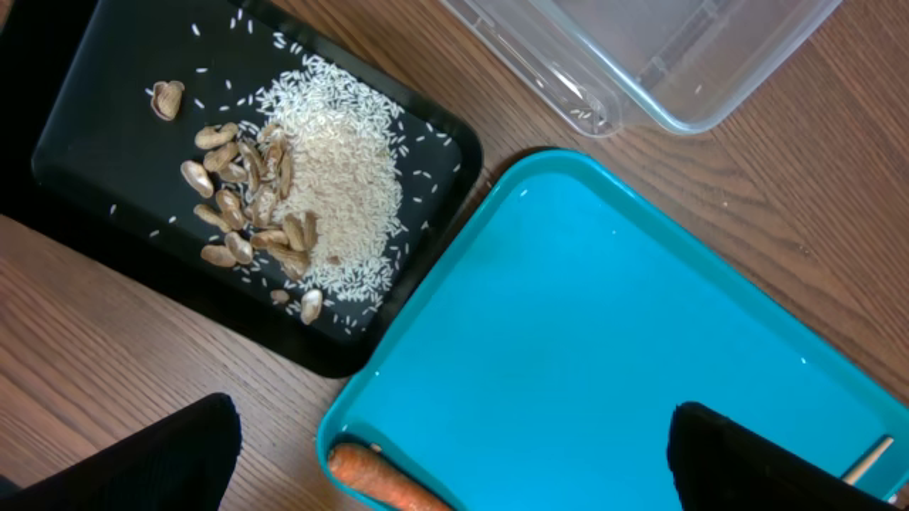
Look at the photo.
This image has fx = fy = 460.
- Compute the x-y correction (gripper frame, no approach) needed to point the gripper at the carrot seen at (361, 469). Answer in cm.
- left by 6.8 centimeters; down by 21.3 centimeters
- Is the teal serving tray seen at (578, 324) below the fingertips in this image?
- no
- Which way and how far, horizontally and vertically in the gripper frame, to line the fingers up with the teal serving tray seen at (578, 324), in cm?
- right by 9.1 centimeters; down by 12.3 centimeters
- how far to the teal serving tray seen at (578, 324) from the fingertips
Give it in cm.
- 26.3 centimeters
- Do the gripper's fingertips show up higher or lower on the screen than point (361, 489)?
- higher
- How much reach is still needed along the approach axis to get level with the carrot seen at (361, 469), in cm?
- 16.0 centimeters
